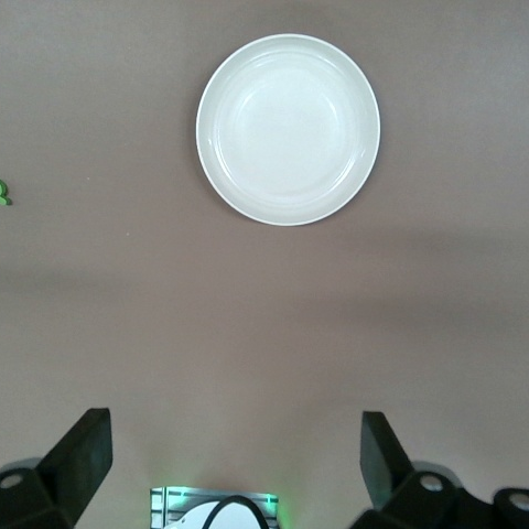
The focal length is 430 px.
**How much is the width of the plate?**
7.8 inches.

